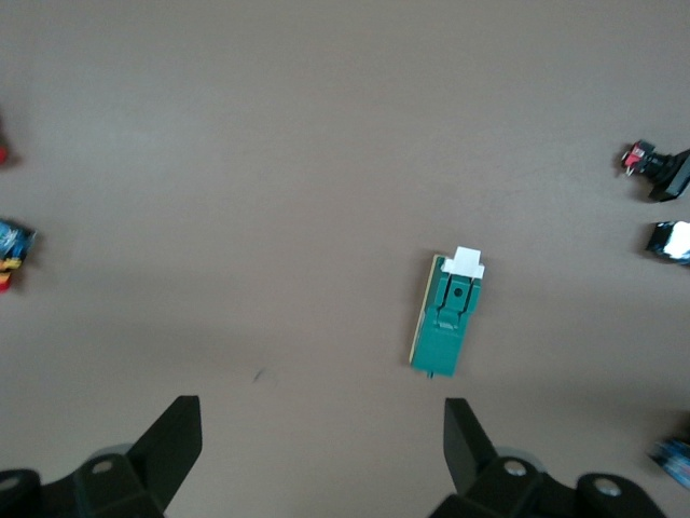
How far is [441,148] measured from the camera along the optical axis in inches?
17.15

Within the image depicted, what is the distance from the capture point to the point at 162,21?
0.429 metres

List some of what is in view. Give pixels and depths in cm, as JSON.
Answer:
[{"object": "load switch", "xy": [449, 323], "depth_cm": 41.6}]

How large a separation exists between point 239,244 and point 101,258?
0.153 meters

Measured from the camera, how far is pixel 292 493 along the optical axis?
471mm

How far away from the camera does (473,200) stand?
0.440m

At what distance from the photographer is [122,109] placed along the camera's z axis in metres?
0.437

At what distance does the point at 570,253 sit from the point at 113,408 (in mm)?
531

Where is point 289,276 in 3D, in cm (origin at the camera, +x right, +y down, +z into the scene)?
(-6.3, 1.4, 45.0)

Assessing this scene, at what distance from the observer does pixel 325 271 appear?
0.449 metres

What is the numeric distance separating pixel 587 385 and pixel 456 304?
19.2 cm

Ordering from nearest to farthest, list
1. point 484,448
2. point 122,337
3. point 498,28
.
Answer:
1. point 484,448
2. point 498,28
3. point 122,337

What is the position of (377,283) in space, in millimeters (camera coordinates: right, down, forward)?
(32, 21, 449)

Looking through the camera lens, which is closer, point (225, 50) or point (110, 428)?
point (225, 50)

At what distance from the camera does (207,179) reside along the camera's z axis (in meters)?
0.442

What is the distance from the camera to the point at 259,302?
45.3cm

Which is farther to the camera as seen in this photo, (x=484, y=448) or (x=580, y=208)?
(x=580, y=208)

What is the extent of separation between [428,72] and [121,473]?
433 millimetres
